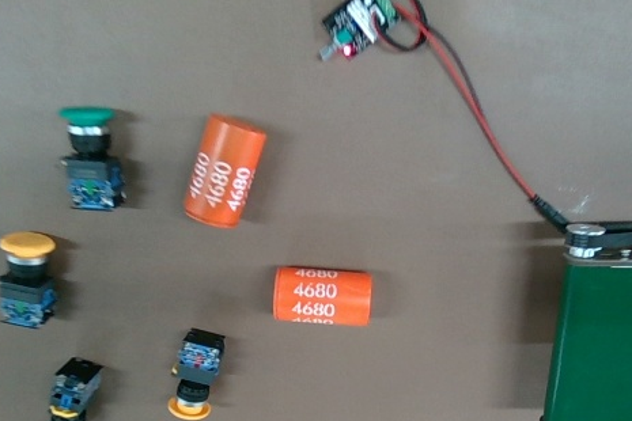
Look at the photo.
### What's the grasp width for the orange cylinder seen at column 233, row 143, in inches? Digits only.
1.8

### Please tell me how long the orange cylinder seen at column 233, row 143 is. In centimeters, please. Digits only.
8.1

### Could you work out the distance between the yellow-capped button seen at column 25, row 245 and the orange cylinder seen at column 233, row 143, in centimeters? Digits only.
20.0

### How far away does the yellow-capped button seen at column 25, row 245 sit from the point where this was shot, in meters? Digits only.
0.434

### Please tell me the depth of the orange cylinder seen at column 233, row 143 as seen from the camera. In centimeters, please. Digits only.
39.4

